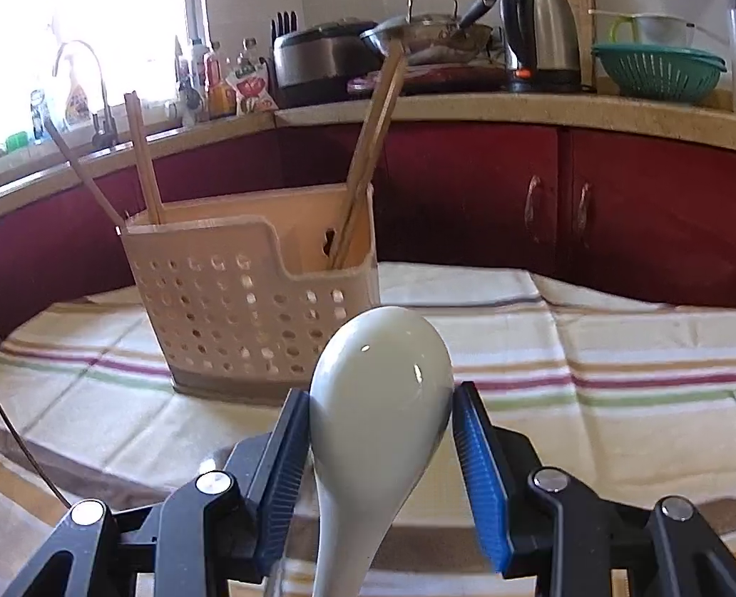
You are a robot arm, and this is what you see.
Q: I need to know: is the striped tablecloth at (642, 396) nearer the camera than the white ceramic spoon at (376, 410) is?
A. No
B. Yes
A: A. No
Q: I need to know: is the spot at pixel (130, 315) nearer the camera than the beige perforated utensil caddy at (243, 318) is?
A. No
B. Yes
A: A. No
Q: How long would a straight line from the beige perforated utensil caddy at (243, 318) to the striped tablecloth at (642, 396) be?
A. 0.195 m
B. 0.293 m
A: B. 0.293 m
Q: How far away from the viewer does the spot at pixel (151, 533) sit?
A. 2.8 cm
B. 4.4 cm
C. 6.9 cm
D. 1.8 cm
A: C. 6.9 cm
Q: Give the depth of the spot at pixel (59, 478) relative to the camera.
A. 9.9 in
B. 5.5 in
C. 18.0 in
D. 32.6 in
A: A. 9.9 in
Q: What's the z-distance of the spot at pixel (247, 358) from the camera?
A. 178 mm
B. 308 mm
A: B. 308 mm
